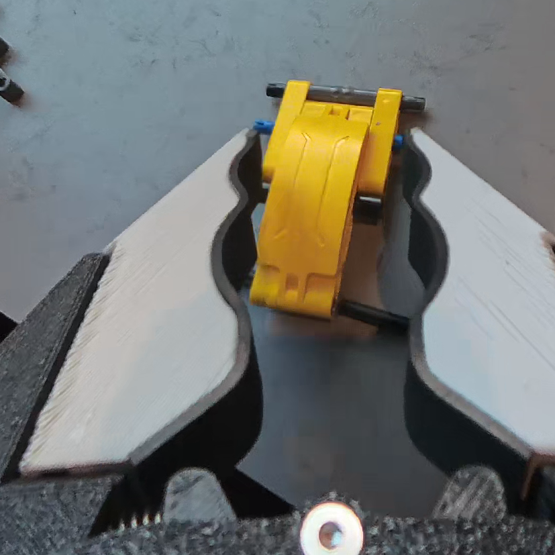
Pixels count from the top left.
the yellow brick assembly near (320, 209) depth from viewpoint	6.0 inches.
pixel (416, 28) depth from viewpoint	7.1 inches.
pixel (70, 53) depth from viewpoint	8.4 inches.
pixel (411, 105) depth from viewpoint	6.6 inches.
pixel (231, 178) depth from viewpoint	4.5 inches.
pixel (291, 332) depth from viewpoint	6.6 inches.
